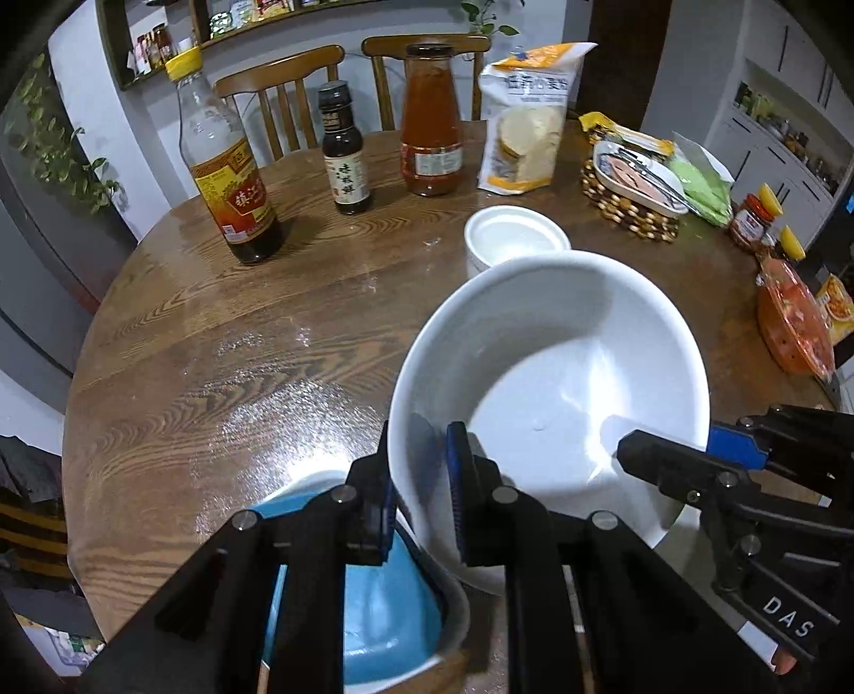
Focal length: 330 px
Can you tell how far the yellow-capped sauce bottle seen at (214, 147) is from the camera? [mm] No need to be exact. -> About 190 mm
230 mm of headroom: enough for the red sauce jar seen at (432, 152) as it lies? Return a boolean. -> True
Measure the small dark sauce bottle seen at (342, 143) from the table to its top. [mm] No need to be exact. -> About 147 mm
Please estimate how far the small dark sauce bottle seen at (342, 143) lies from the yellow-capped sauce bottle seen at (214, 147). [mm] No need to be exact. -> About 125 mm
